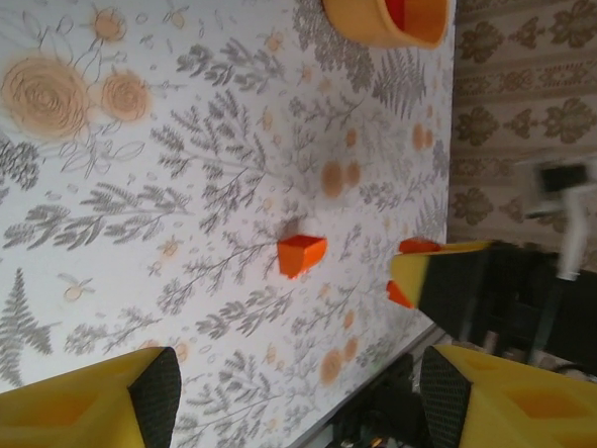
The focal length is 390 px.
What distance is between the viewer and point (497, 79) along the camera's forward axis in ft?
2.164

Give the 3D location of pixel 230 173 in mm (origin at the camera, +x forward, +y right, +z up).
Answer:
(294, -51, 38)

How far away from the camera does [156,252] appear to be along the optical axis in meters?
0.252

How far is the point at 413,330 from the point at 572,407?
0.571 m

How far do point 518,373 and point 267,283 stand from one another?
0.272m

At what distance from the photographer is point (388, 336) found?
0.535 meters

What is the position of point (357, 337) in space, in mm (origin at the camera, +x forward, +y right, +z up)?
(467, 69, -134)

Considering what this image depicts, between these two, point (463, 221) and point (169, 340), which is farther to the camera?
point (463, 221)

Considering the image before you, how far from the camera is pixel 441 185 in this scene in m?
0.642

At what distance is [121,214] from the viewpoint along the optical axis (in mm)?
232

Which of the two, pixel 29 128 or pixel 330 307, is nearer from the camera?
pixel 29 128

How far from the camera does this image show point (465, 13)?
26.73 inches

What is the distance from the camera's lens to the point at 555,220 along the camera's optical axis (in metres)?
0.629

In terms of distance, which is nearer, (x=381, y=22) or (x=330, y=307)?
(x=381, y=22)

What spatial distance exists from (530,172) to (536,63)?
506 mm

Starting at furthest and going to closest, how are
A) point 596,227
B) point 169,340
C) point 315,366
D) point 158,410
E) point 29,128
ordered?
point 596,227, point 315,366, point 169,340, point 29,128, point 158,410

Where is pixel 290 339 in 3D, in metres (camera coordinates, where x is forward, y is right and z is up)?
(0.369, -0.008, -0.108)

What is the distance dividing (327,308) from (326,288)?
0.075 feet

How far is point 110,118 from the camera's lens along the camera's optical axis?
22.1 cm

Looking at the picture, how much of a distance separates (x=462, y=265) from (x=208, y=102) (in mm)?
199

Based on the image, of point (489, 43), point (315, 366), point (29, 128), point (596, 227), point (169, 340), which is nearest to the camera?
point (29, 128)

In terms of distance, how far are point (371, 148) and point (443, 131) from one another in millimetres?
238

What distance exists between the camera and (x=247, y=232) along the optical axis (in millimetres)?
314
